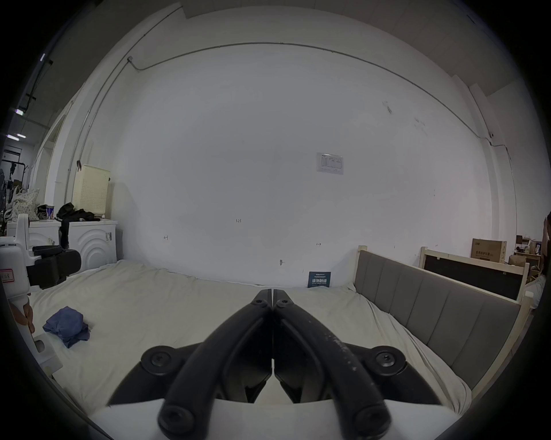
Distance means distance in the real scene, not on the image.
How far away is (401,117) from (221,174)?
198.7 cm

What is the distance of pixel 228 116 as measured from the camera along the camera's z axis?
1185mm

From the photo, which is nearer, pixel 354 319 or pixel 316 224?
pixel 354 319

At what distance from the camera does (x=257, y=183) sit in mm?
1190

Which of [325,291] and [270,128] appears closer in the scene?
[325,291]

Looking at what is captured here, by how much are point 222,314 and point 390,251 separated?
138.1 cm

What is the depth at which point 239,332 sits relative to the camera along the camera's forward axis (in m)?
0.061

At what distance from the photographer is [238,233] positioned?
118.6 cm

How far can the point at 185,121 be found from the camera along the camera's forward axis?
46.51 inches

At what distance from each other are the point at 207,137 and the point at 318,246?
4.186ft

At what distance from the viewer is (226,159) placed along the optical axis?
46.77 inches

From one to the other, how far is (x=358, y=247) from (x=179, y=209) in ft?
4.800

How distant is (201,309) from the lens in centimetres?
67.7

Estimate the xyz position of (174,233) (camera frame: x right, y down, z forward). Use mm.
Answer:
(-835, 108, 1181)

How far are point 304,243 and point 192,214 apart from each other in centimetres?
89.8

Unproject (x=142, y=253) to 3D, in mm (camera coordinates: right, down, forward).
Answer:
(-1251, 306, 1174)

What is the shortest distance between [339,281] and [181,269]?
4.255ft

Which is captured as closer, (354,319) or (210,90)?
(354,319)

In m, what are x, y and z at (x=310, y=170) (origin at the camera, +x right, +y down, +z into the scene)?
(0.265, -0.382, 1.194)

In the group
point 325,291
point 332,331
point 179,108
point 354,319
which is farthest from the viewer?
point 179,108

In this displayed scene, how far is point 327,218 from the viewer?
1193mm

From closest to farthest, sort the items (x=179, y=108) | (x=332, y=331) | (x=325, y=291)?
(x=332, y=331) → (x=325, y=291) → (x=179, y=108)

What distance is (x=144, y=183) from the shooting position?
1.182 m
